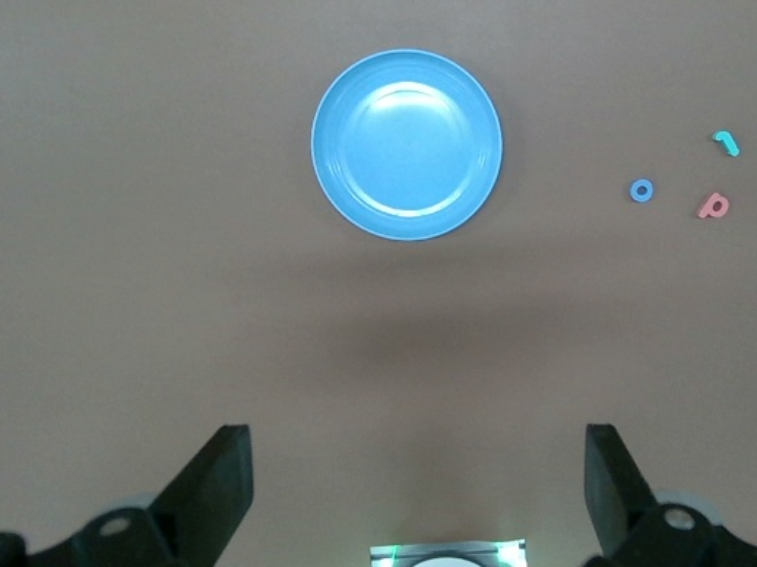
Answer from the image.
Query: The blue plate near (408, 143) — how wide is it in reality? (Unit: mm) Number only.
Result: 197
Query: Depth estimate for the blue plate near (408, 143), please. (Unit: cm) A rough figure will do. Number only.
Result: 60
